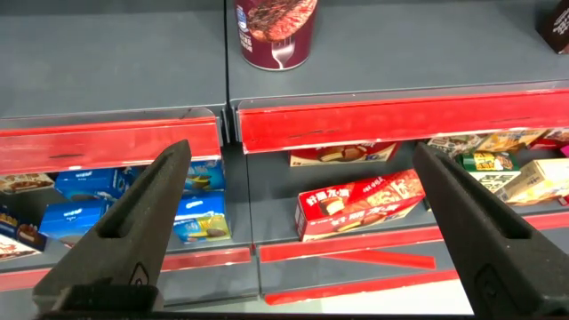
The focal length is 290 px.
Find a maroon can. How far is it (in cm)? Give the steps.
Pixel: (276, 21)
Endpoints: (239, 35), (311, 35)
Size in pixels = 311 - 239 = 72 px
Actual size ≈ 5.8 cm
Depth = focal length * actual size / size in pixels = 290 * 5.8 / 72 = 23.4 cm
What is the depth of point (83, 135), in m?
0.228
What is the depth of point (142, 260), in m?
0.081
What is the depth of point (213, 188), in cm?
57.0
